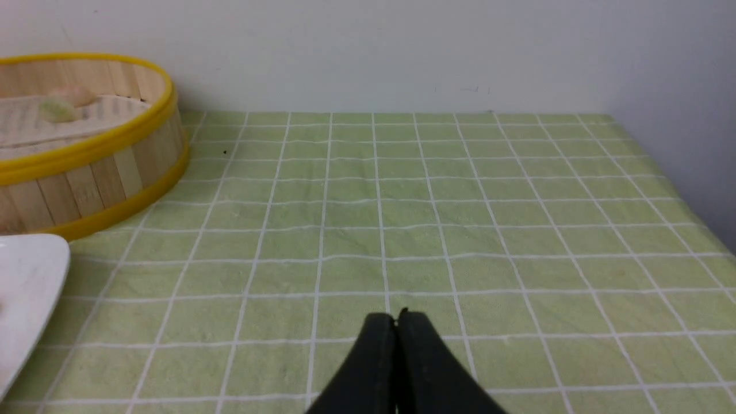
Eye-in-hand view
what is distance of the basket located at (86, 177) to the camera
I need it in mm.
Around 381 millimetres
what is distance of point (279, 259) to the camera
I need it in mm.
Around 381 millimetres
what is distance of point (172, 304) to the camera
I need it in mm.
Around 341 millimetres
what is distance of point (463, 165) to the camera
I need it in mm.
Around 503 millimetres
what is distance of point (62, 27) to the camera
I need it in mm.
Around 544 millimetres
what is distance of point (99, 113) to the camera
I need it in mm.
Around 515 millimetres
